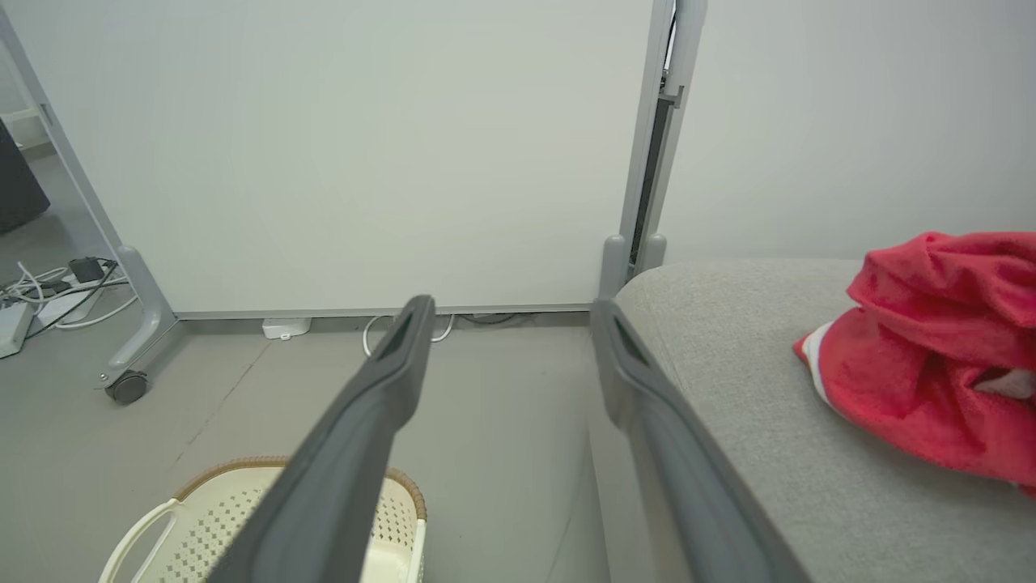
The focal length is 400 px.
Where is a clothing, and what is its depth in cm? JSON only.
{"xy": [931, 355], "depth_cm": 21.8}
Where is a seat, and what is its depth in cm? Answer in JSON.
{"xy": [728, 389], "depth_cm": 30.1}
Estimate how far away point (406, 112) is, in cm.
62.4
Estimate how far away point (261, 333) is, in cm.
89.6
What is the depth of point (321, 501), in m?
0.058
